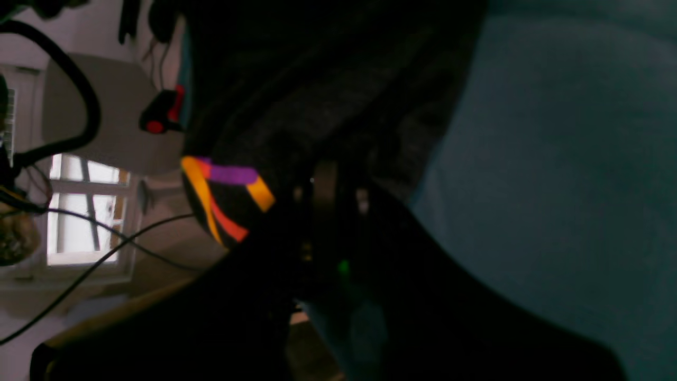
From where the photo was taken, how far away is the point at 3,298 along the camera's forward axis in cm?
137.4

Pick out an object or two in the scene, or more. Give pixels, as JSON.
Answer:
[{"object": "T-shirt", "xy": [317, 79]}]
